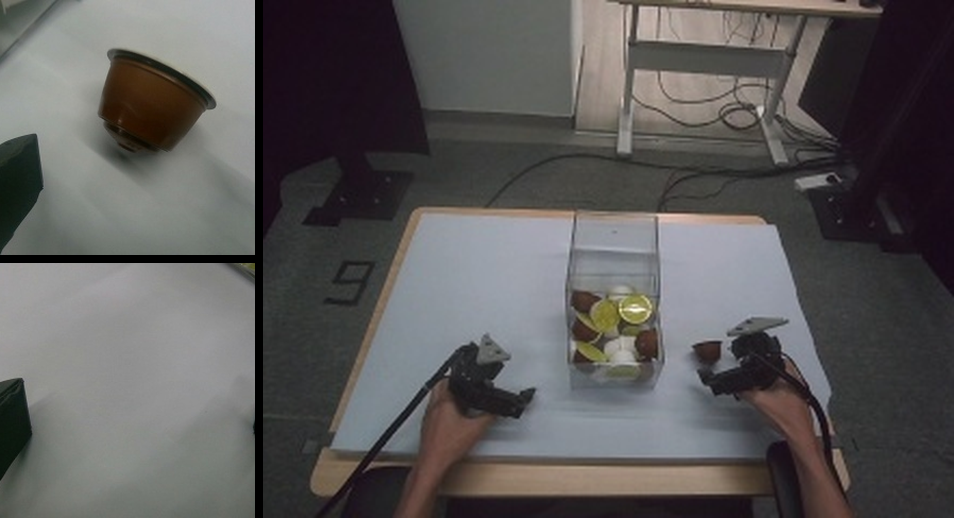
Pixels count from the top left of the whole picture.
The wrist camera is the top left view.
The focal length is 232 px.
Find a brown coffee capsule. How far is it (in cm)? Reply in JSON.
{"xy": [150, 100], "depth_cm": 8.7}
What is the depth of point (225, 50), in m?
0.146
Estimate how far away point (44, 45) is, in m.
0.148
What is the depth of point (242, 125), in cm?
12.8
